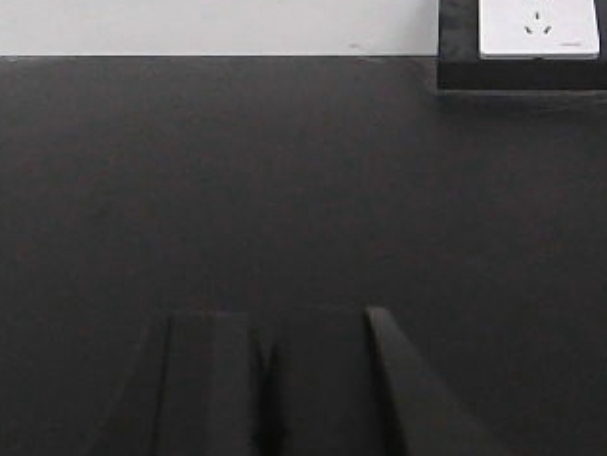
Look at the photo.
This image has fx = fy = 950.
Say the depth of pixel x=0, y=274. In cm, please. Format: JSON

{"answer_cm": 51.8}

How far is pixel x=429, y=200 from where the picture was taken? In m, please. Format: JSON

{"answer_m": 0.576}

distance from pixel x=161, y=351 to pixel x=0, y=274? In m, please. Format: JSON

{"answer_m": 0.440}

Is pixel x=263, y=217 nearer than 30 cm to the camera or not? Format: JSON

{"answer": false}

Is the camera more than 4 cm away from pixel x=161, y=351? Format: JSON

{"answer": true}

